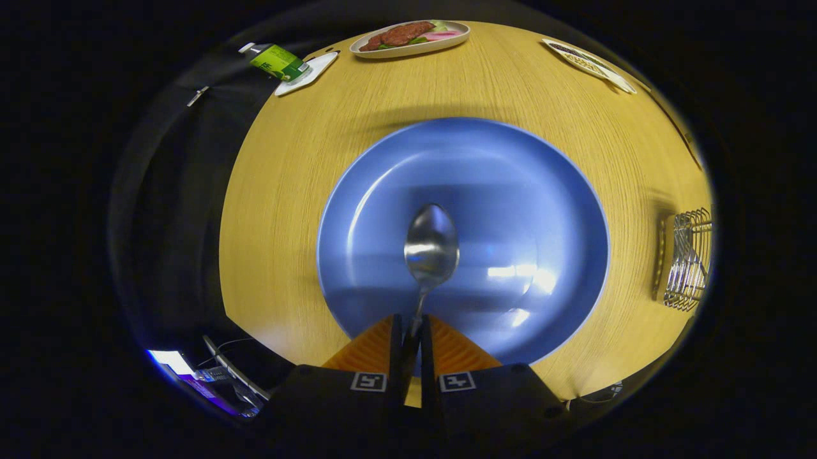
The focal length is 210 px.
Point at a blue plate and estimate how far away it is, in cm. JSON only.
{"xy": [472, 164], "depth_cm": 14.3}
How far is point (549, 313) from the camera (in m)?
0.118
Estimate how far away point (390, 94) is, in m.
0.182
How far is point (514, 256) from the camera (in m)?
0.134
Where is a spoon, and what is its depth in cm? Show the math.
Location: (432, 243)
Opposite edges: (409, 271), (457, 267)
Apparent size = sqrt((457 - 409)^2 + (271 - 267)^2) = 48 px
Real size ≈ 3.2 cm
Distance from the camera = focal length * real size / apparent size = 210 * 3.2 / 48 = 14.0 cm
